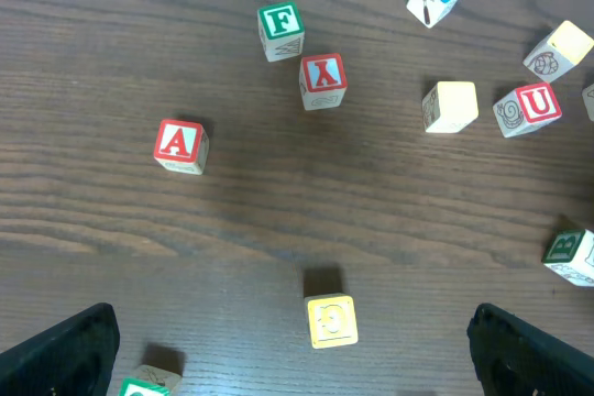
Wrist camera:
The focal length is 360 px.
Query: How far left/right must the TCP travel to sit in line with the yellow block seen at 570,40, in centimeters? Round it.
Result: 22 cm to the right
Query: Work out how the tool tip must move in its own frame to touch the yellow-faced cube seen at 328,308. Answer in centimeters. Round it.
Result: 3 cm to the right / 9 cm down / 11 cm forward
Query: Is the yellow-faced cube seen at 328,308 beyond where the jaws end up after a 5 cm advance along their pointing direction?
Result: yes
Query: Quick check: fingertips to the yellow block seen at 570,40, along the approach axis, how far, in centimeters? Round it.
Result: 24 cm
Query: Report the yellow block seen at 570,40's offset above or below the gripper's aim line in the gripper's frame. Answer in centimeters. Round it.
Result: 6 cm up
